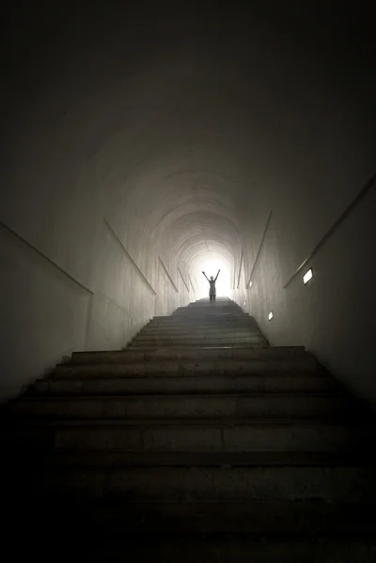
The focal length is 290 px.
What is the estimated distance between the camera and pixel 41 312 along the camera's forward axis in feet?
12.4

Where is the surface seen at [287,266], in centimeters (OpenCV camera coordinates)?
(168, -26, 500)

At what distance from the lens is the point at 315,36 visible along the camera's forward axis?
2744 mm

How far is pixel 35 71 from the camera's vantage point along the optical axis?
9.43ft

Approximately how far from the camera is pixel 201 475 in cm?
199

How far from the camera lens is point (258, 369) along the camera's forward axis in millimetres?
3529

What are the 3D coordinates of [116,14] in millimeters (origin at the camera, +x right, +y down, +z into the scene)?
(-713, -2651, 2922)

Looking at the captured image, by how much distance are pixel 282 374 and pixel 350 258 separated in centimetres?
153

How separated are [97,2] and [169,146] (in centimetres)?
282

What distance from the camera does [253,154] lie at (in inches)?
200

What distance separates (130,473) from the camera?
202 centimetres

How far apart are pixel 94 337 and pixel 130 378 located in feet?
7.07

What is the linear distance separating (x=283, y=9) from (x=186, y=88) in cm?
161

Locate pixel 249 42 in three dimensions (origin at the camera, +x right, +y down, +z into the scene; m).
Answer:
(0.68, -2.64, 3.26)

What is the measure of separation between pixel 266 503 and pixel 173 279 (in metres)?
11.5

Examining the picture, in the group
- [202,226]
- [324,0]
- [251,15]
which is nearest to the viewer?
[324,0]

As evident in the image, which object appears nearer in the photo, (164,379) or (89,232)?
(164,379)

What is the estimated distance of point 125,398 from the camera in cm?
294

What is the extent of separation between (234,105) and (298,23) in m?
1.53

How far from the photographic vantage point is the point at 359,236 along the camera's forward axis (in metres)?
2.80

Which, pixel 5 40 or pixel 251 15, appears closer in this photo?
pixel 5 40

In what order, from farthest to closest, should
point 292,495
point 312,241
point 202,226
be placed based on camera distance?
point 202,226 > point 312,241 > point 292,495

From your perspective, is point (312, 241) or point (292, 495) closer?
point (292, 495)
